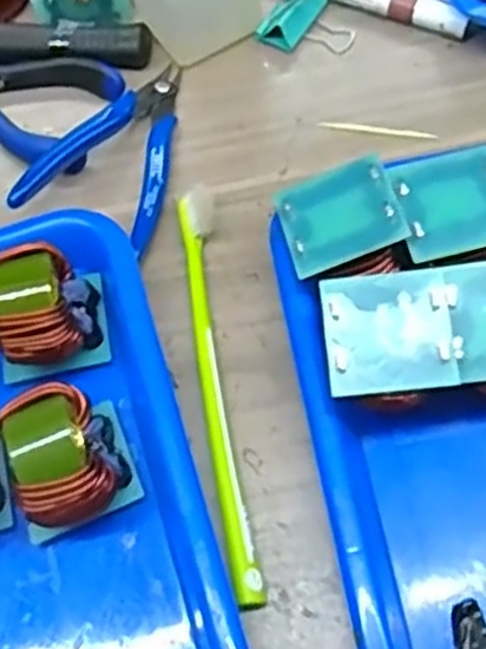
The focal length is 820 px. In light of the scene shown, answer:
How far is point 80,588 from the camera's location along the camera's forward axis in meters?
0.322

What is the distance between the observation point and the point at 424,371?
0.300m

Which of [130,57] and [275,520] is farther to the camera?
[130,57]

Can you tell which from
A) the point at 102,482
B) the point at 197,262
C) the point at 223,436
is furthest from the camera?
the point at 197,262

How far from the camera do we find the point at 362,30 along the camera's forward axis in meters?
0.445

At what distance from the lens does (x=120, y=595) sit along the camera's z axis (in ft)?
1.050

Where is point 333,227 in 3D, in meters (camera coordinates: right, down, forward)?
(0.037, -0.039, 0.331)

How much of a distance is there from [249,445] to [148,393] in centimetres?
5.0

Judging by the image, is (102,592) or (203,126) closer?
(102,592)

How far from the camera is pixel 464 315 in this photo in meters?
0.307

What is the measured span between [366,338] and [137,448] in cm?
10.7

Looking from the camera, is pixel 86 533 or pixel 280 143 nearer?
pixel 86 533

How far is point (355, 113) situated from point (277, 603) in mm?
245

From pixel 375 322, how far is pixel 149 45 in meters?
0.226

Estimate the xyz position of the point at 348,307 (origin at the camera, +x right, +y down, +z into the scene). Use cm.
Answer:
(4.0, -0.6, 30.7)

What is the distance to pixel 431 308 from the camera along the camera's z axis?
11.99 inches

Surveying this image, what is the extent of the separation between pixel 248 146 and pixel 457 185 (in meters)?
0.127

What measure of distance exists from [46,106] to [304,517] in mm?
261

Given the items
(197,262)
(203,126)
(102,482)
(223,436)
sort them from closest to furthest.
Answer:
(102,482) → (223,436) → (197,262) → (203,126)

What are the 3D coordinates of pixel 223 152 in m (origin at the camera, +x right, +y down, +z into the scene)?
(-0.010, -0.088, 0.420)

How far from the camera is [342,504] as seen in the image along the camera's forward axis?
30.1 centimetres

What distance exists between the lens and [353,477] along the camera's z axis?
0.315 meters

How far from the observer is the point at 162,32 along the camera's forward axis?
0.446 metres
